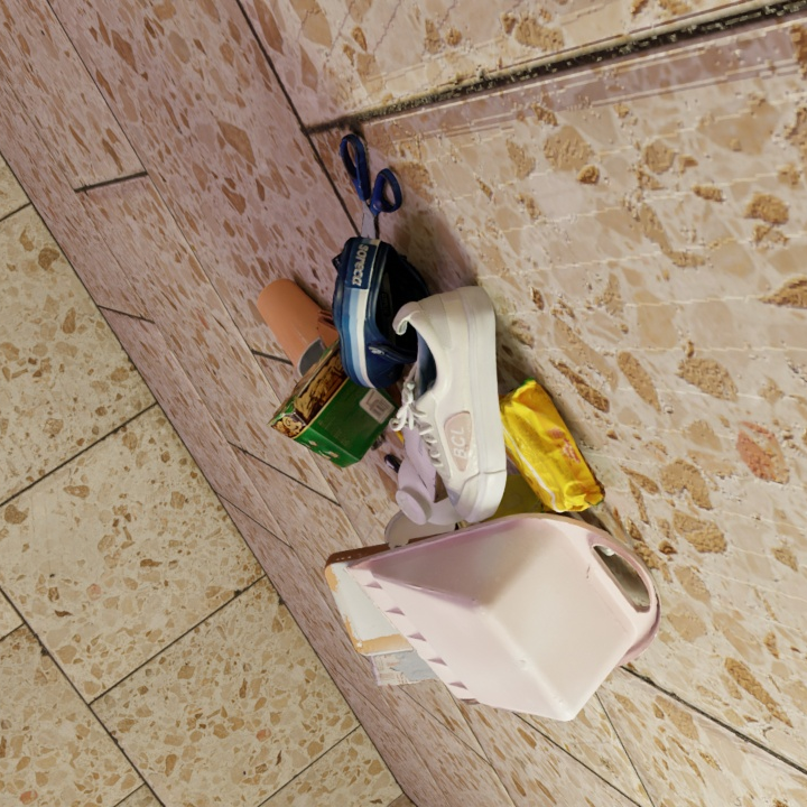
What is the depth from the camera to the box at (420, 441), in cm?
109.6
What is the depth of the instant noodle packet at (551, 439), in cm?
93.5
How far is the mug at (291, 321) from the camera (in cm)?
128.9
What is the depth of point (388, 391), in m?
1.173
